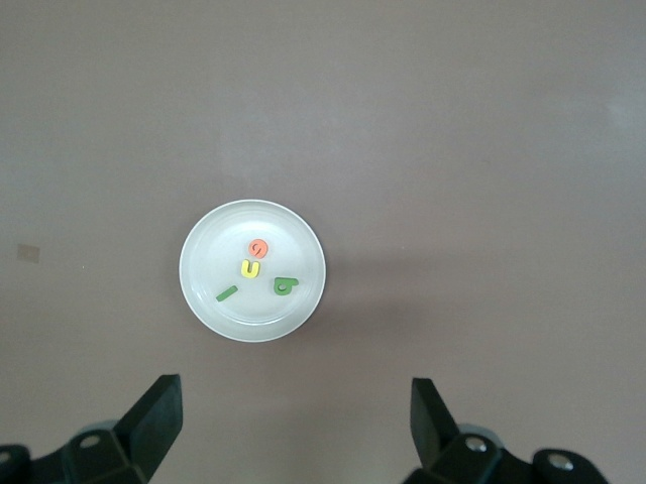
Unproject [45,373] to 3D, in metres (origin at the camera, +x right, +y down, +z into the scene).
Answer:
(-0.410, 0.191, 0.568)

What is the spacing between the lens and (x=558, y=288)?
57.1 cm

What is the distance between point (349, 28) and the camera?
1.697 ft

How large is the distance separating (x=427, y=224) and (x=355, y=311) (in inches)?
6.35

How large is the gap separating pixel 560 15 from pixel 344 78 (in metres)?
0.304

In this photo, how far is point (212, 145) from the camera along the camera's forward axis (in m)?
0.532

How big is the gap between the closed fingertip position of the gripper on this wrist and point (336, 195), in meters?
0.403

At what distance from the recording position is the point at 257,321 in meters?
0.555

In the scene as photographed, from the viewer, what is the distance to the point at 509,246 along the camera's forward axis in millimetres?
561

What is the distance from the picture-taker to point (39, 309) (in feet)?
1.820

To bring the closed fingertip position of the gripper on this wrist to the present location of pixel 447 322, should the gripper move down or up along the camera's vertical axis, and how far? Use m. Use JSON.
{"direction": "down", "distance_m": 0.056}

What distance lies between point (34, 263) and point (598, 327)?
82.5cm

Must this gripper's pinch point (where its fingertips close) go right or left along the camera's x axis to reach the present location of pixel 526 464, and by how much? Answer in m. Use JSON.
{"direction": "right", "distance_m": 0.064}

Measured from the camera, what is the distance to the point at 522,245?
1.843 ft

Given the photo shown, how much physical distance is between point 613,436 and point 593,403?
2.48 inches

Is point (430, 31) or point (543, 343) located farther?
point (543, 343)

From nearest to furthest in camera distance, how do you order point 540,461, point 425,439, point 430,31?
point 540,461
point 425,439
point 430,31

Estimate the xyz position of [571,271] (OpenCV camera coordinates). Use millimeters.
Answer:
(361, 41, 568)

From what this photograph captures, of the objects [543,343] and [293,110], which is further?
[543,343]

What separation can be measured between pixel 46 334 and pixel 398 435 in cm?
54.0

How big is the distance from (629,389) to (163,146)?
0.775m

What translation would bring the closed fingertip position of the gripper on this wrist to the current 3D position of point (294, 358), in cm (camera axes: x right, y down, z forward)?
(-3.5, 10.9, 41.0)

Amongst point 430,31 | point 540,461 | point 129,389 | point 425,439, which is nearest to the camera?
point 540,461

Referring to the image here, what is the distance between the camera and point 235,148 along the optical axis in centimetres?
53.4

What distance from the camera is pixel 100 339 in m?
0.563

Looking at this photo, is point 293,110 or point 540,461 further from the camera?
point 293,110

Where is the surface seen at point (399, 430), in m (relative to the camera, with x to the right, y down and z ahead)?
(0.112, 0.284, 0.591)
